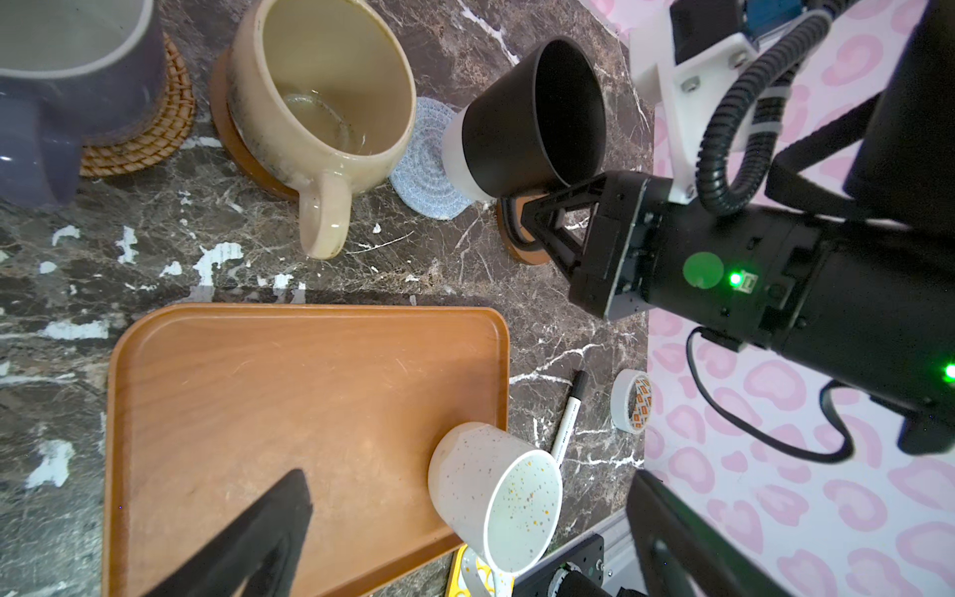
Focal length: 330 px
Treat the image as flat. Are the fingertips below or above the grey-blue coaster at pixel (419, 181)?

In the image, the fingertips are below the grey-blue coaster at pixel (419, 181).

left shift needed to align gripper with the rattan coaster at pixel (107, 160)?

Yes

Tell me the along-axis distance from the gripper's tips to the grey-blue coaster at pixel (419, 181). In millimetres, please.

Around 259 mm to go.

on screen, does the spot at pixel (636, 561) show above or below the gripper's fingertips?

In the shot, the spot at pixel (636, 561) is below the gripper's fingertips.

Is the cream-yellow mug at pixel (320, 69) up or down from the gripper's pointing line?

You'd move up.

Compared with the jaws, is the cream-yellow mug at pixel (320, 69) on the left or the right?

Left, judging by the image.

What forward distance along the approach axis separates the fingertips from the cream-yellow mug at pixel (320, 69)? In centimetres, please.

20.2 cm in the pointing direction.

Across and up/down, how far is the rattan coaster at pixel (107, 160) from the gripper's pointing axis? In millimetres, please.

Shift 200 mm left and 68 mm up.

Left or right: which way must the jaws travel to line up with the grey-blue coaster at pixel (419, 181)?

Left, judging by the image.

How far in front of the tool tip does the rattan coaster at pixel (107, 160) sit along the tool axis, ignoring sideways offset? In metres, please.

Approximately 0.143 m.

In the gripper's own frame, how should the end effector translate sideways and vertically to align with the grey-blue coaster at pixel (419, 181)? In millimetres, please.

Go 38 mm left and 40 mm up.

